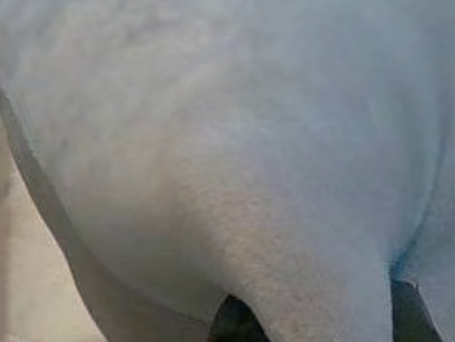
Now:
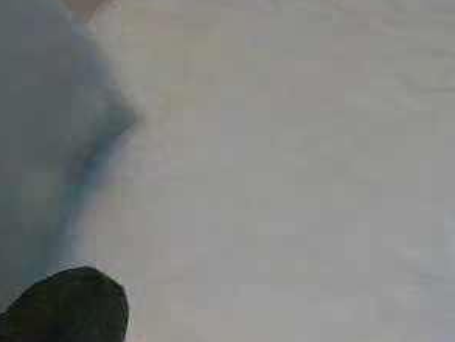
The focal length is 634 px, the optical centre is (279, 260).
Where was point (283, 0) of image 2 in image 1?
hidden
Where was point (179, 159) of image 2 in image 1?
out of view
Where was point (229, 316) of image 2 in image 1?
out of view
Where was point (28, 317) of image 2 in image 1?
on the gripper
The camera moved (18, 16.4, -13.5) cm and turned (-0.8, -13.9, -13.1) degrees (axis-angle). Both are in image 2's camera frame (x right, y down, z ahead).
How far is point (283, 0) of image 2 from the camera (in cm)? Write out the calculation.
Match in image 1: hidden, so can't triangulate
Depth by eye ≈ 87.6 cm
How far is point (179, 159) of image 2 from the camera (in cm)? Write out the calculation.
Match in image 1: out of view, so can't triangulate
Depth by eye ≈ 49.5 cm
